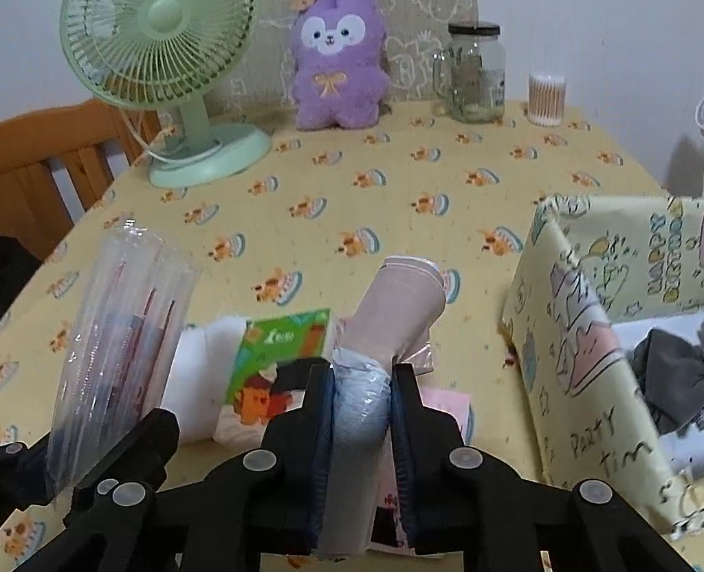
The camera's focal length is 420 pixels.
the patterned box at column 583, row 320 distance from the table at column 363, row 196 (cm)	29.7
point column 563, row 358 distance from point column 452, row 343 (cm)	10.9
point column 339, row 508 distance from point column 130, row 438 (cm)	6.5
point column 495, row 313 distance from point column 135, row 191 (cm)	45.8
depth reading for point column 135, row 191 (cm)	49.0
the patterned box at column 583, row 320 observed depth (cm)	13.6
